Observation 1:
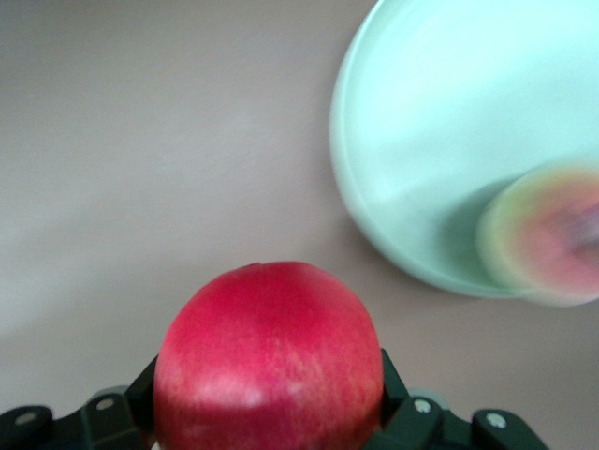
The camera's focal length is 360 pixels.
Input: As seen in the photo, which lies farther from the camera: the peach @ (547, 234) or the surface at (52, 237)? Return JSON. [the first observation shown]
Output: {"answer": "surface at (52, 237)"}
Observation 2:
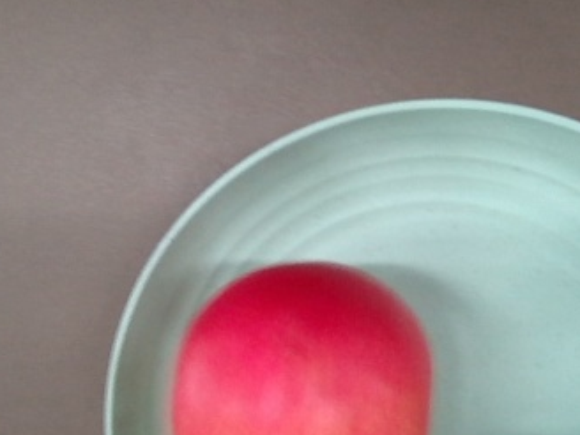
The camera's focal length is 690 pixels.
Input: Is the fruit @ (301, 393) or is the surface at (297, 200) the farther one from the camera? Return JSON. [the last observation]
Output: {"answer": "surface at (297, 200)"}
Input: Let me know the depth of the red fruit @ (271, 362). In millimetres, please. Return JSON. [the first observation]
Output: {"answer_mm": 99}
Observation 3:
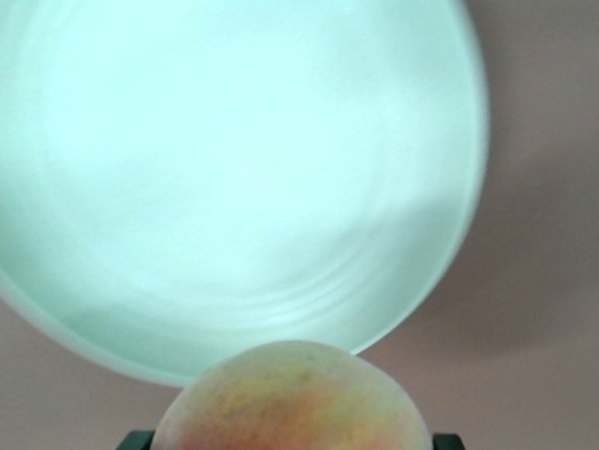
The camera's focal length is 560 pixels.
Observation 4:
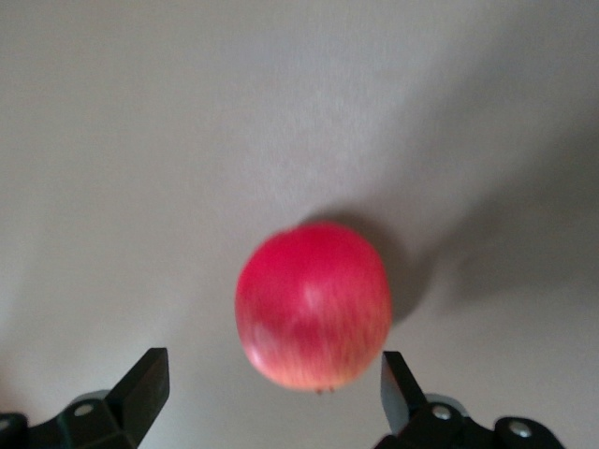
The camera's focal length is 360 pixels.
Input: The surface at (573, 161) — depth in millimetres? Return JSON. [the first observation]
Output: {"answer_mm": 239}
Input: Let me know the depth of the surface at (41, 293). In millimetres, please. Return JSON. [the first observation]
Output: {"answer_mm": 343}
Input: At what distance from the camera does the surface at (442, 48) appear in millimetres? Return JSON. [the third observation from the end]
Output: {"answer_mm": 236}
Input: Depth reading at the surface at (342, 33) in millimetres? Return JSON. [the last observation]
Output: {"answer_mm": 180}
